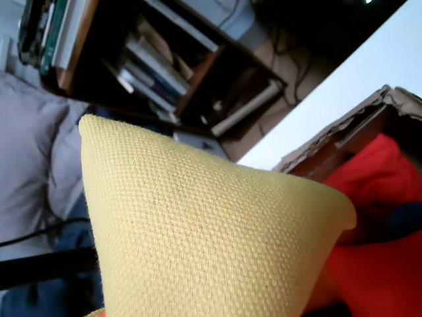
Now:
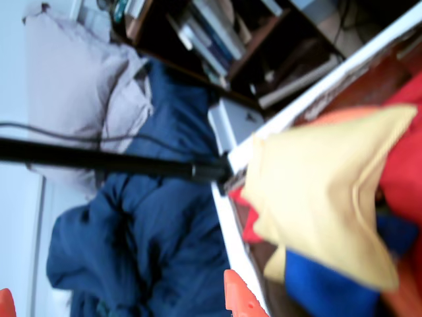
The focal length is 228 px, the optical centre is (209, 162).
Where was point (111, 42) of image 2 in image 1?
[45, 91]
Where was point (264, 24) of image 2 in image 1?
[203, 60]
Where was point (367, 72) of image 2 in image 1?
[305, 159]
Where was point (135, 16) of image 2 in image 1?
[64, 67]
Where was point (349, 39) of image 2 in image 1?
[284, 64]
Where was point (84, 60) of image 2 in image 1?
[17, 111]
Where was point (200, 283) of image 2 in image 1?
out of view
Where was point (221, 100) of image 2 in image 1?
[175, 134]
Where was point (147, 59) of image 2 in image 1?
[89, 103]
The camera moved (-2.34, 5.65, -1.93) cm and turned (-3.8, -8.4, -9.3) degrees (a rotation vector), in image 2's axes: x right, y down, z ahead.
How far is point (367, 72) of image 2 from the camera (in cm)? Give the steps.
Match in image 1: (305, 159)
Lens distortion: small
With the camera's turn undone = (305, 159) rotated by (3.8, 8.4, 9.3) degrees = (348, 163)
Shift in y = 163 - 72 = 91 px
Pixels from centre = 163 - 162 = 1 px
Depth = (focal length * move down - pixels from centre * move ahead) / shift = (228 * 5.65 - 1 * (-1.93)) / 91 = (1288.2 - (-1.93)) / 91 = 1290.13 / 91 = 14.2 cm
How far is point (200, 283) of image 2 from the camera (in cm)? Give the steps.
Match in image 1: out of view, so can't triangulate
Estimated depth ≈ 43.5 cm
